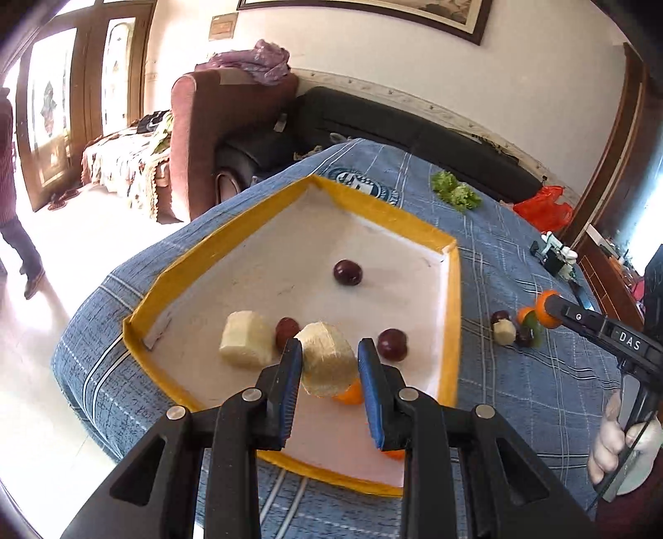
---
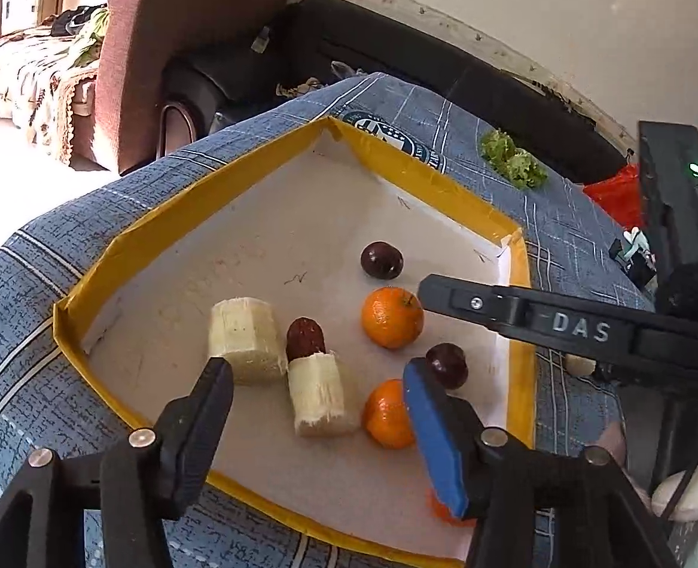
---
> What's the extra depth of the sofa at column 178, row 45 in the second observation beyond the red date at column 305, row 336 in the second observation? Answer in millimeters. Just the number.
833
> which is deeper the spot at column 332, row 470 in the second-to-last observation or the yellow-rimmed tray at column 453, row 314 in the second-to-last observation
yellow-rimmed tray at column 453, row 314 in the second-to-last observation
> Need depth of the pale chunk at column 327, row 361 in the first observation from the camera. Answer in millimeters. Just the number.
113
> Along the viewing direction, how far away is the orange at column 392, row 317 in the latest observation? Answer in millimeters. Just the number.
207
